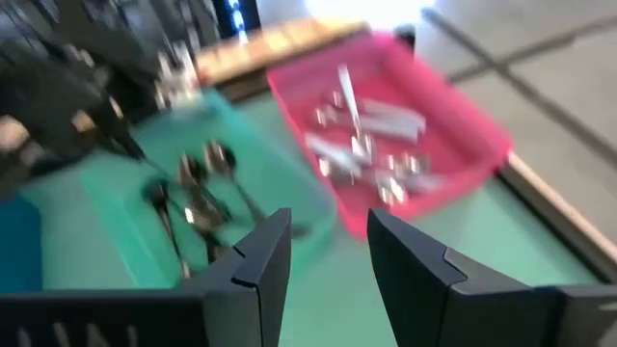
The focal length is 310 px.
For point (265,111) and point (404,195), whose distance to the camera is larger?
Point (265,111)
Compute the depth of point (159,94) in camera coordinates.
40.3 centimetres
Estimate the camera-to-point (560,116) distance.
144.8 centimetres
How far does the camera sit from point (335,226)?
35.2 centimetres
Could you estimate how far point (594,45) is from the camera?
169.3 centimetres
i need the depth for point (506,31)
186.0 centimetres
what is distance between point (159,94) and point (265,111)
14.5 centimetres
